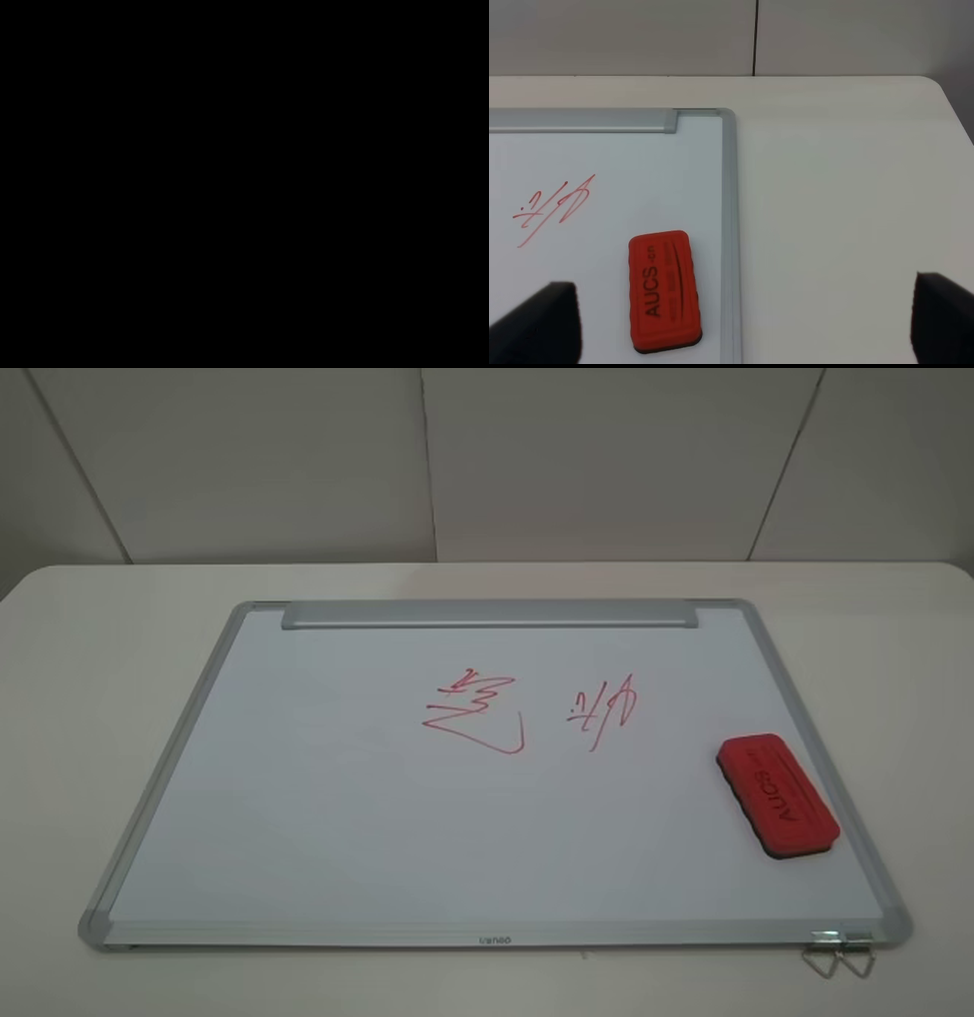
The eraser at (x=664, y=291) appears at a camera distance of 379 mm.
Looking through the camera, the surface at (x=737, y=185) is about 501 mm away.
Of the surface at (x=518, y=316) and the surface at (x=538, y=213), the one with the larger depth is the surface at (x=538, y=213).
Measured from the camera, the surface at (x=602, y=130) is 548 mm away.
